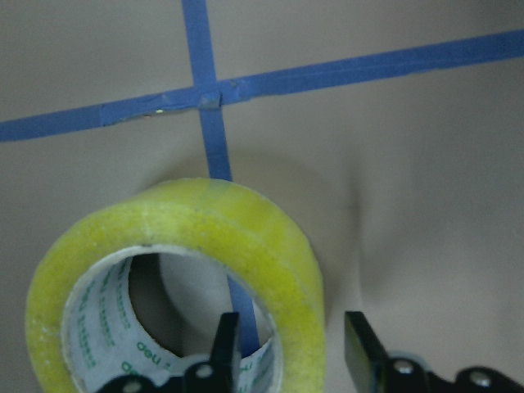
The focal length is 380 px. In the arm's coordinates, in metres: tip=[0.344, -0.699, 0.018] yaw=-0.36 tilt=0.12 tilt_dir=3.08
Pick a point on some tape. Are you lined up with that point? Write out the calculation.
Tape: pixel (88, 339)
Going straight down, the gripper lands at: (292, 334)
Gap right in the image ~ -0.079 m
Gap up in the image ~ 0.006 m
Image right, in the arm's axes = (cos(yaw), sin(yaw)) = (cos(-0.36), sin(-0.36)) = (0.936, -0.352)
Image up, in the arm's axes = (-sin(yaw), cos(yaw)) = (0.352, 0.936)
Move = gap right * image right + gap up * image up = -0.079 * (0.936, -0.352) + 0.006 * (0.352, 0.936) = (-0.072, 0.033) m
Goal = tip + move = (0.344, -0.699) + (-0.072, 0.033) = (0.272, -0.666) m
Distance to move = sqrt((-0.072)**2 + 0.033**2) = 0.079 m
Lined up (within 0.02 m)? 0.079 >= 0.02, so no
